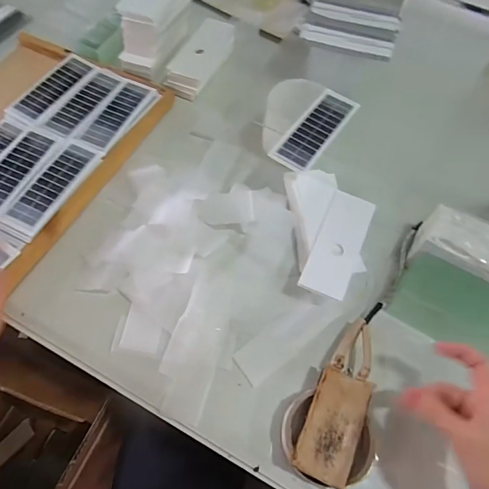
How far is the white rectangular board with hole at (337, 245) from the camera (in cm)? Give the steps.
Edges: (363, 199), (322, 294)
Physical size ≈ 12.5 cm
Size in the image = √((363 - 322)² + (294 - 199)²) = 103 px
Focal length ≈ 380 px
Distance from the camera = focal length · physical size / size in the image = 380 · 12.5 / 103 = 46.1 cm
